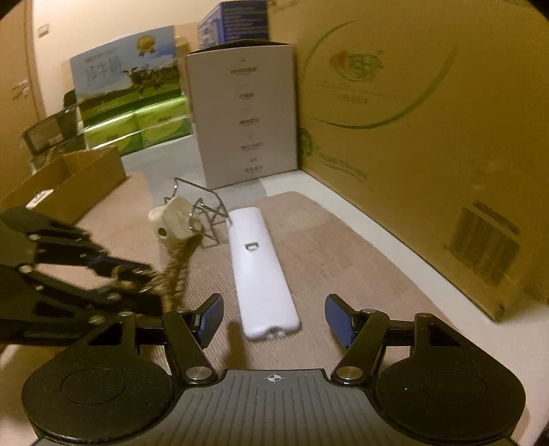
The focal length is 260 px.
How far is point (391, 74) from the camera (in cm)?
16.1
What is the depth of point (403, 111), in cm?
16.8
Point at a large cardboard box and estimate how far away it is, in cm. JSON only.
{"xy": [429, 137], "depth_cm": 15.7}
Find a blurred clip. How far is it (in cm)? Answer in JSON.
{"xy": [175, 271], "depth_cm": 21.1}
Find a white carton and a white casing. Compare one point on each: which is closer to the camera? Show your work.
White carton: at (245, 117), depth ~ 29.0 cm
White casing: at (261, 271), depth ~ 19.8 cm
Depths: 19.8 < 29.0
Closer to the camera: white casing
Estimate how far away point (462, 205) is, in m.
0.152
